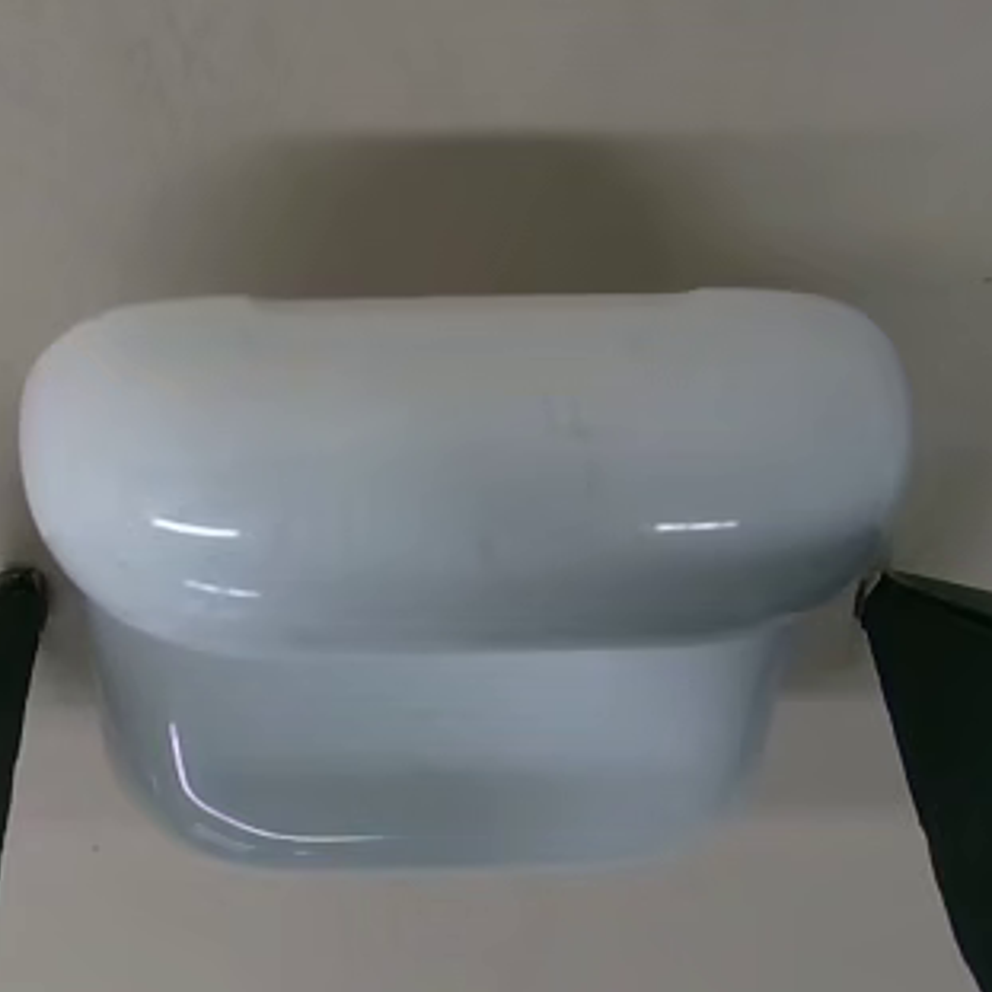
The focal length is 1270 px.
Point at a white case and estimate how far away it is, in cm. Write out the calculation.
Location: (460, 566)
Edge pixels: (76, 585), (867, 575)
Size in pixels = sqrt((867 - 76)^2 + (585 - 575)^2) = 791 px
True size ≈ 5.0 cm
Depth = focal length * true size / size in pixels = 1270 * 5.0 / 791 = 8.0 cm
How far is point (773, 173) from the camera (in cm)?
8.9
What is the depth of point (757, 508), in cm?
7.4
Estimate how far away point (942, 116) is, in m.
0.087
